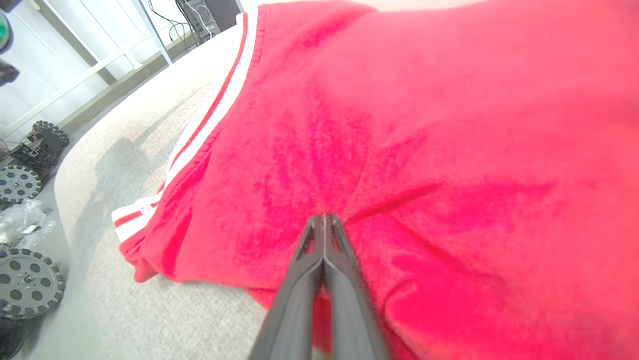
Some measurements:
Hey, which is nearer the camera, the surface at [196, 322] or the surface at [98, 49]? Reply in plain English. In this photo, of the surface at [196, 322] and the surface at [98, 49], the one closer to the camera is the surface at [196, 322].
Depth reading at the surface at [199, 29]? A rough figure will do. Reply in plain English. The range from the camera to the surface at [199, 29] is 121 centimeters.
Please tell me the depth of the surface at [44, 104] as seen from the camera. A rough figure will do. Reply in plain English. In this image, the depth of the surface at [44, 104] is roughly 145 centimeters.
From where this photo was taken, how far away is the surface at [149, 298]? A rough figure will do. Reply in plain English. The surface at [149, 298] has a depth from the camera of 14 centimeters.
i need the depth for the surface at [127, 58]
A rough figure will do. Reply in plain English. The camera is separated from the surface at [127, 58] by 163 centimeters.
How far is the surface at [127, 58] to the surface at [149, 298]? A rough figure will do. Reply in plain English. The vector from the surface at [127, 58] to the surface at [149, 298] has a length of 219 centimeters.
